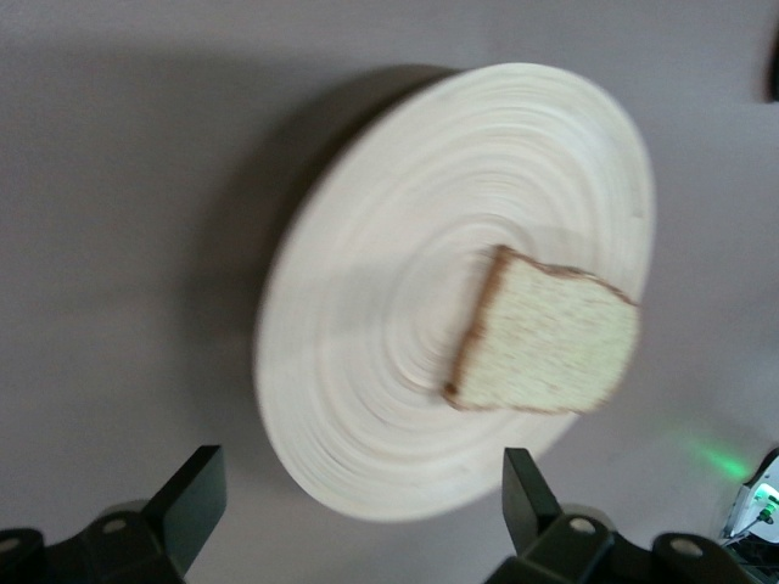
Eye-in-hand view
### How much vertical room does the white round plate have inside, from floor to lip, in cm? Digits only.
2.9

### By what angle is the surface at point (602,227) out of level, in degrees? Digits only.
18

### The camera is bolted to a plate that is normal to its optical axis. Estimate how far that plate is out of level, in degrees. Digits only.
38

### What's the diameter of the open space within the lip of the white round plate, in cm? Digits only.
28.9

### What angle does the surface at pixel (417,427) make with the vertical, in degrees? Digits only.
78

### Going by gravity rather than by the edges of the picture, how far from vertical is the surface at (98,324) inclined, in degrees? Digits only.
90

